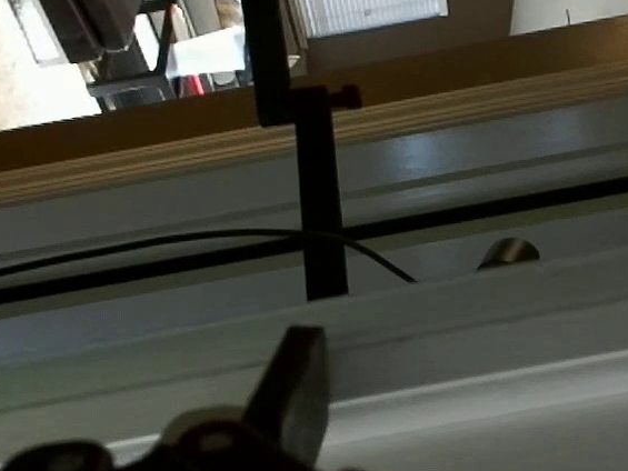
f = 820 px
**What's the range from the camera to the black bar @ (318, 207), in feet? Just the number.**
1.7

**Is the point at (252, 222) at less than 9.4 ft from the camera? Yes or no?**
yes

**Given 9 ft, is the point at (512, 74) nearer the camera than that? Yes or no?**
yes

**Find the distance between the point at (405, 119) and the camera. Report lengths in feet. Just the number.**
4.2

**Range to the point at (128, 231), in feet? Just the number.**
4.4

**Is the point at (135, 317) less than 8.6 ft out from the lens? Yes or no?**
yes

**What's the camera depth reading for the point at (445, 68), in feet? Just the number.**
4.5

